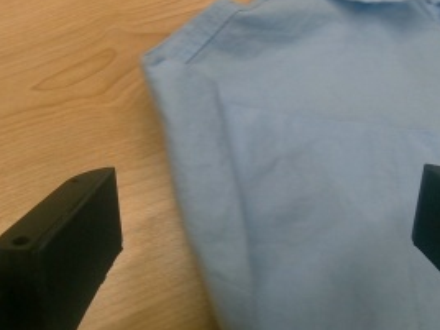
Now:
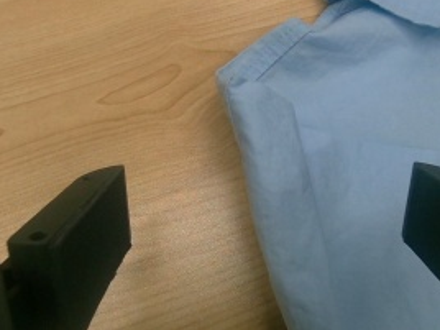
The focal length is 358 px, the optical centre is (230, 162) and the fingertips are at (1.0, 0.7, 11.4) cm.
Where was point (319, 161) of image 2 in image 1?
[246, 136]
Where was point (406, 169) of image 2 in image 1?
[336, 142]
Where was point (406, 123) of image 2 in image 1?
[338, 98]
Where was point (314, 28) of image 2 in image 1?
[246, 7]
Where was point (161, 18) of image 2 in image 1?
[97, 3]
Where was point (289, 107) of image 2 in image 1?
[212, 84]
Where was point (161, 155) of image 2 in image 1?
[96, 138]
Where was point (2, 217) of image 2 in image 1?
out of view
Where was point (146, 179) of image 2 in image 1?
[81, 163]
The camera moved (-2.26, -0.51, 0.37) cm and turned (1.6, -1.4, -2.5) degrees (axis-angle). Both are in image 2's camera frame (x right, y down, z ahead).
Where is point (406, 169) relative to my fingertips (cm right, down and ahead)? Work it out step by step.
Match in image 1: (336, 142)
Lens distortion: small
Corrected for the turn = (336, 142) rotated by (-1.6, 1.4, 2.5) degrees = (346, 157)
Parallax in x = 346 − 406 = -60 px
Pixels from centre = 346 − 230 = 116 px
Depth = (focal length × move right − pixels from centre × move ahead) ÷ parallax = (358 × (-2.26) − 116 × 0.37) ÷ (-60) = (-809.08 − 42.92) ÷ (-60) = -852 ÷ (-60) = 14.2 cm
Right of the camera = (x − centre x) × depth ÷ focal length = (406 − 230) × 14.2 ÷ 358 = 7.0 cm
Down from the camera = (y − centre y) × depth ÷ focal length = (169 − 162) × 14.2 ÷ 358 = 0.3 cm
From the fingertips = (right, down, depth) − fingertips = (7.0, 0.3, 14.2) − (1.0, 0.7, 11.4) = (6.0, -0.4, 2.8) cm
Between the fingers? no
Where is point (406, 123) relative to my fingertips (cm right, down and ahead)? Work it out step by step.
Match in image 1: (338, 98)
Lens distortion: small
Corrected for the turn = (338, 98) rotated by (-1.6, 1.4, 2.5) degrees = (350, 113)
Parallax in x = 350 − 406 = -56 px
Pixels from centre = 350 − 230 = 120 px
Depth = (focal length × move right − pixels from centre × move ahead) ÷ parallax = (358 × (-2.26) − 120 × 0.37) ÷ (-56) = (-809.08 − 44.4) ÷ (-56) = -853.48 ÷ (-56) = 15.2 cm
Right of the camera = (x − centre x) × depth ÷ focal length = (406 − 230) × 15.2 ÷ 358 = 7.5 cm
Down from the camera = (y − centre y) × depth ÷ focal length = (123 − 162) × 15.2 ÷ 358 = -1.7 cm
From the fingertips = (right, down, depth) − fingertips = (7.5, -1.7, 15.2) − (1.0, 0.7, 11.4) = (6.5, -2.4, 3.8) cm
Between the fingers? no
